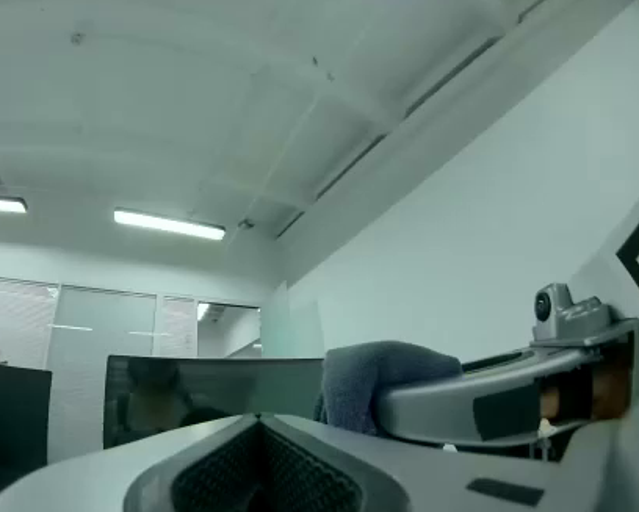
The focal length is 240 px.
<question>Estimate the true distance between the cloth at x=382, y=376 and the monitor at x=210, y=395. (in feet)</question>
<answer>about 0.7 ft</answer>
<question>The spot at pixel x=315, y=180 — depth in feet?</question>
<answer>about 10.6 ft</answer>
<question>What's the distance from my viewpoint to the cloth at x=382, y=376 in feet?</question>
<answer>about 0.4 ft</answer>
